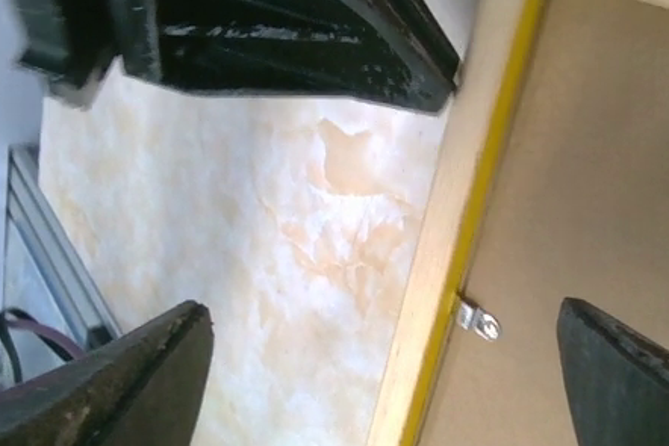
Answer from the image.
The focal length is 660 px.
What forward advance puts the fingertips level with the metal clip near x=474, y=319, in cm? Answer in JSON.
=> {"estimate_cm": 2.9}
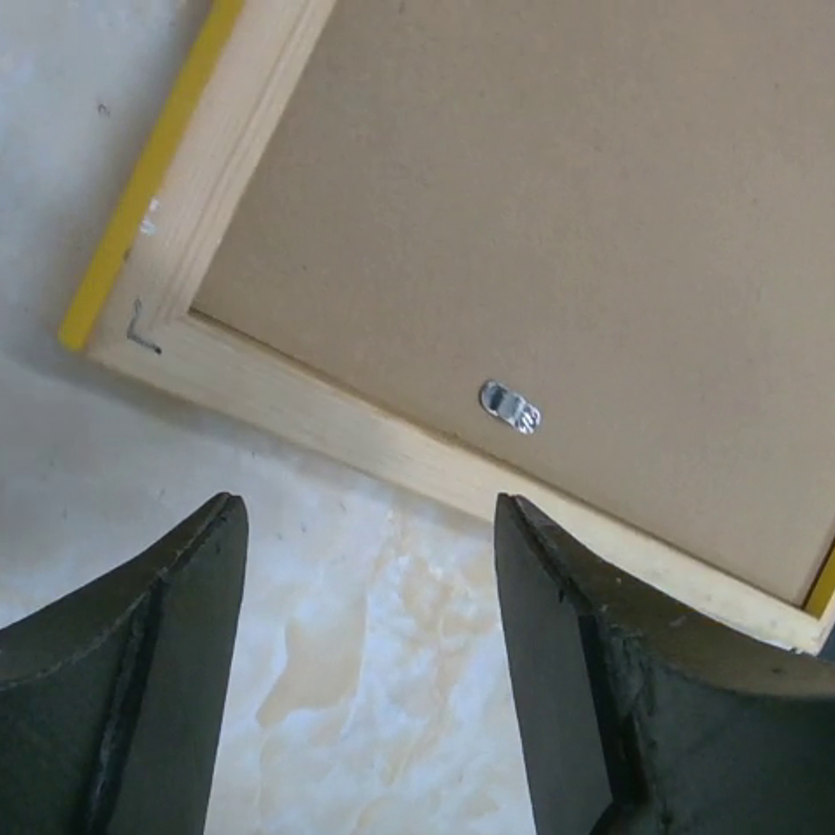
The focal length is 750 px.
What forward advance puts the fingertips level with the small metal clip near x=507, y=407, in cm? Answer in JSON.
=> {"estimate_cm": 5.2}
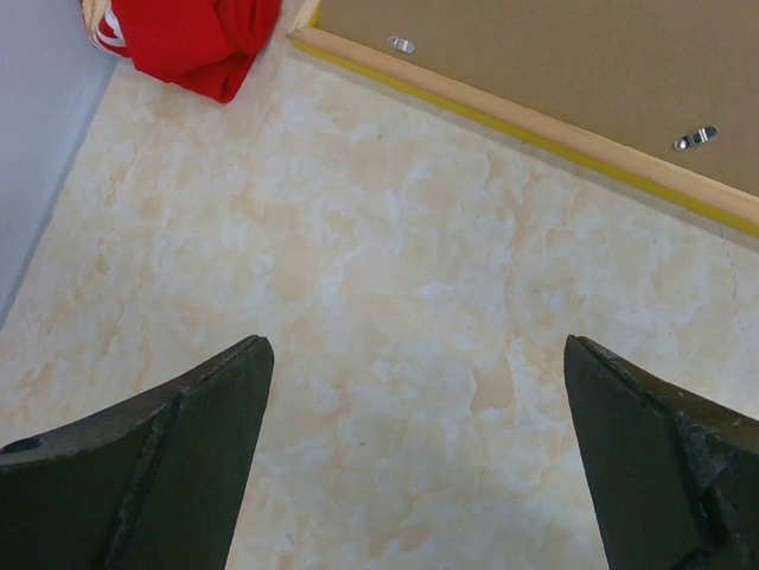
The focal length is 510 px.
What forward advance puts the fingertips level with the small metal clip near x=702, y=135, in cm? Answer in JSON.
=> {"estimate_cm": 18.2}
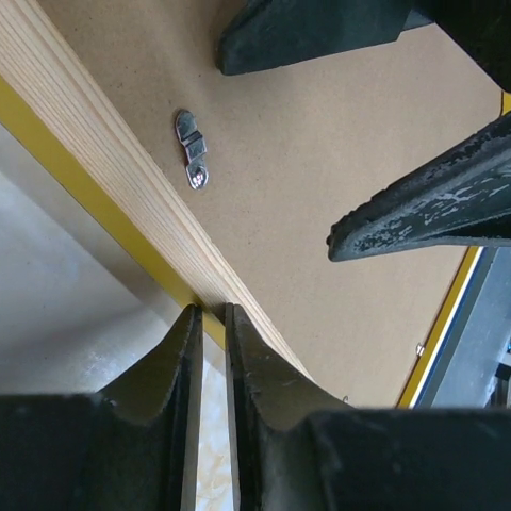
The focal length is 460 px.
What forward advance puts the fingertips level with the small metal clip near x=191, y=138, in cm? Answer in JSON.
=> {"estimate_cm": 3.2}
